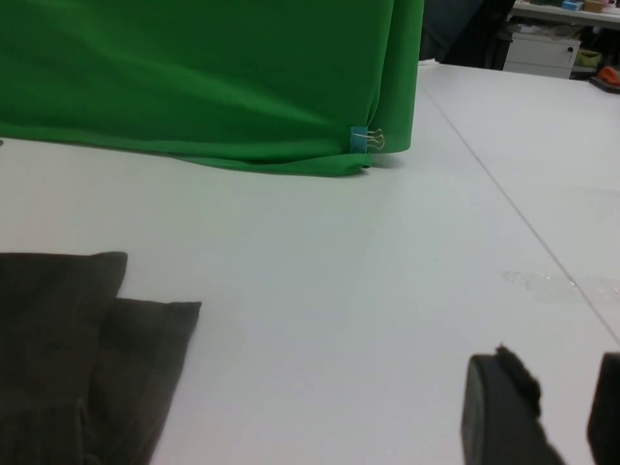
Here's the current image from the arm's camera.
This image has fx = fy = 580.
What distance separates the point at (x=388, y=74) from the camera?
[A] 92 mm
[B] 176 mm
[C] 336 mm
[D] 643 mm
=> [D] 643 mm
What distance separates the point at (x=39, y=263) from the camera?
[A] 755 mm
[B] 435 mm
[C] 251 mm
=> [B] 435 mm
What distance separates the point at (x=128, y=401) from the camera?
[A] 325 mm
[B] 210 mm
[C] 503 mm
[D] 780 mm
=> [A] 325 mm
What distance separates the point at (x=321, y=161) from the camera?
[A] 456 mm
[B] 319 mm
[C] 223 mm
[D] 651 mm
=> [D] 651 mm
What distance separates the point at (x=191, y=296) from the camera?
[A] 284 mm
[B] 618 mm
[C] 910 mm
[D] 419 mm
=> [D] 419 mm
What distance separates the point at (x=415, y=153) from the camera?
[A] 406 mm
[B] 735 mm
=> [B] 735 mm
